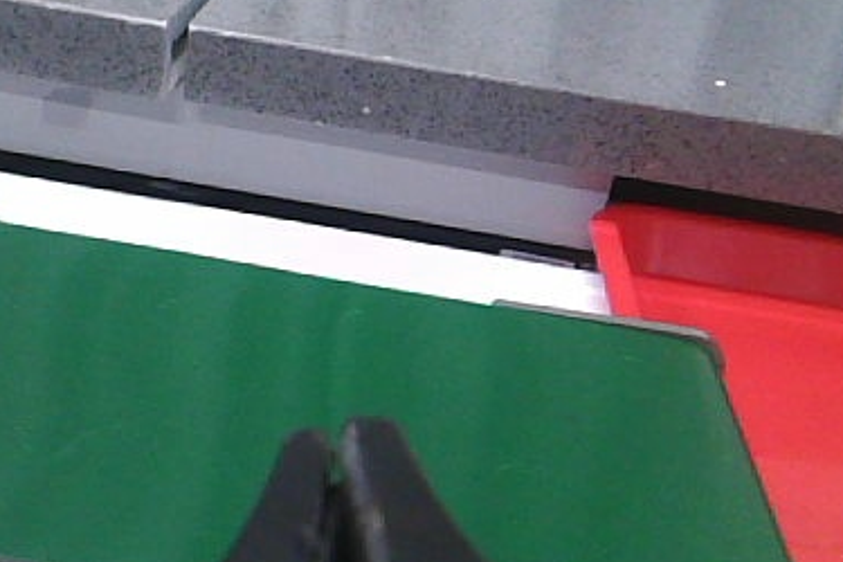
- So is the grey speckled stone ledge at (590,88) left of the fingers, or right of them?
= right
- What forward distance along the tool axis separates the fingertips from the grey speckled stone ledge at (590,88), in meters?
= 0.397
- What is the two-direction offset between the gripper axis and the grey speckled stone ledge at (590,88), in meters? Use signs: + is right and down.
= 0.119, 0.054
